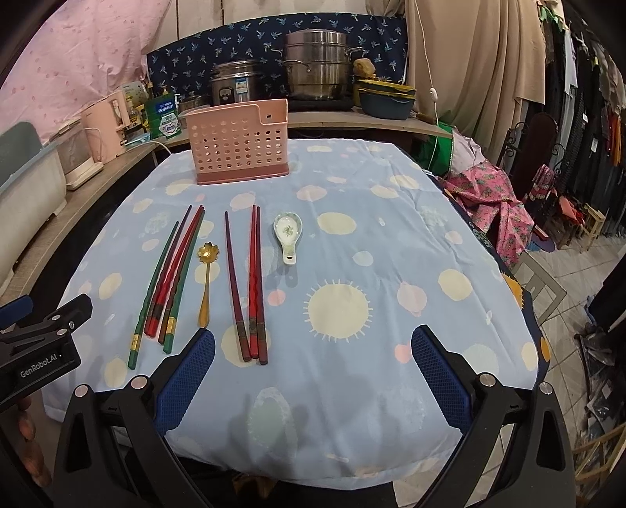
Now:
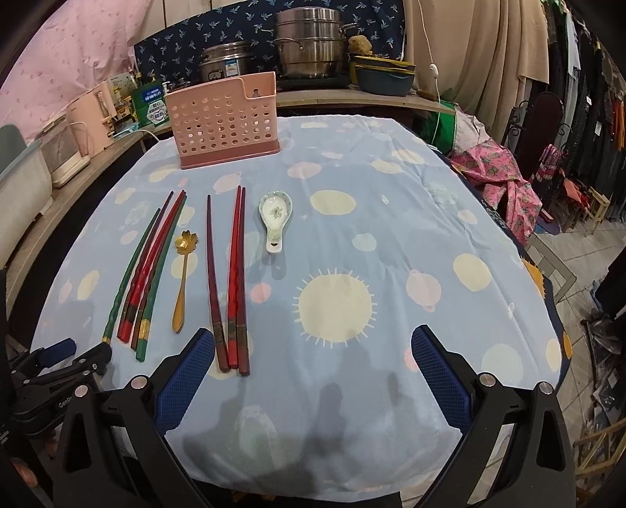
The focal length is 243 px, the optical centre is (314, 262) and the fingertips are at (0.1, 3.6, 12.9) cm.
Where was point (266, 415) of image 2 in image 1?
[281, 395]
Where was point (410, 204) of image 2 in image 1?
[403, 226]
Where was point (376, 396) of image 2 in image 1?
[373, 385]
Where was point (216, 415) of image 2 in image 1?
[238, 396]
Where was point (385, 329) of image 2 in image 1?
[379, 329]
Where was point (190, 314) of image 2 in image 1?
[214, 313]
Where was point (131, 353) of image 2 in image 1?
[158, 346]
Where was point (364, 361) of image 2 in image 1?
[363, 354]
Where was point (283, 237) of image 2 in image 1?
[295, 252]
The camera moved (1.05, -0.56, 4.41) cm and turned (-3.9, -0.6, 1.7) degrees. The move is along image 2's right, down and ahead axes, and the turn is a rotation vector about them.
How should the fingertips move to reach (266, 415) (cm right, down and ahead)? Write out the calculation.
Same point in image 1: (281, 395)
Lens distortion: too large to triangulate
Depth by eye ≈ 13.7 cm
Right of the camera ≈ -3.2 cm
Down from the camera ≈ 10.2 cm
From the fingertips = (right, down, depth) − fingertips = (-3.2, 10.2, 13.7) − (0.1, 3.6, 12.9) = (-3.3, 6.6, 0.8) cm
Is that point where the fingertips would close? no
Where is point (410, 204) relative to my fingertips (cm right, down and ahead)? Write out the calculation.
Same point in image 1: (403, 226)
Lens distortion: small
Corrected for the turn = (403, 226) rotated by (3.9, 0.6, -1.7) degrees = (406, 206)
Disparity in x = 406 − 410 = -4 px, too small to triangulate
Depth by eye ≈ 27.8 cm
Right of the camera ≈ 11.8 cm
Down from the camera ≈ -7.1 cm
From the fingertips = (right, down, depth) − fingertips = (11.8, -7.1, 27.8) − (0.1, 3.6, 12.9) = (11.7, -10.7, 14.9) cm
Is that point where the fingertips would close? no
